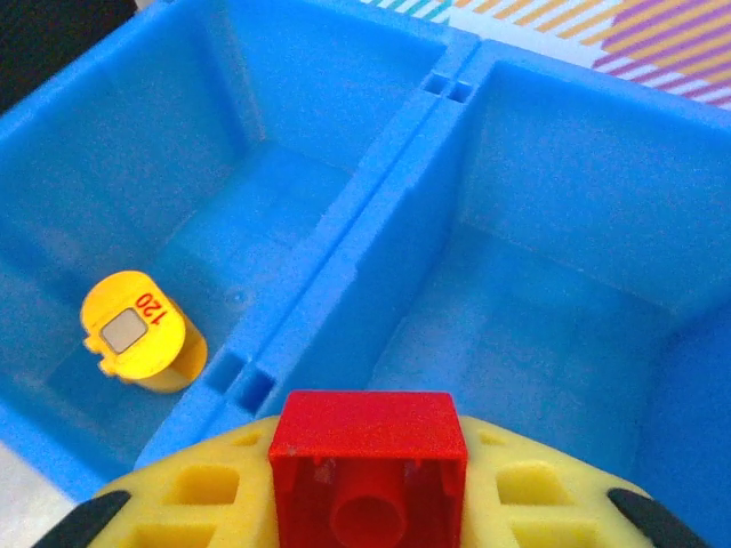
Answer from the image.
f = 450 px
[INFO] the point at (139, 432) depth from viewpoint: 226 millimeters
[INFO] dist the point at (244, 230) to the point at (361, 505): 229 millimeters
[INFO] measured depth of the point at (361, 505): 77 millimeters
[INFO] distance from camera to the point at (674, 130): 169 millimeters
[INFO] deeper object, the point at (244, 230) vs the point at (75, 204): The point at (244, 230)
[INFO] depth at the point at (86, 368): 243 millimeters
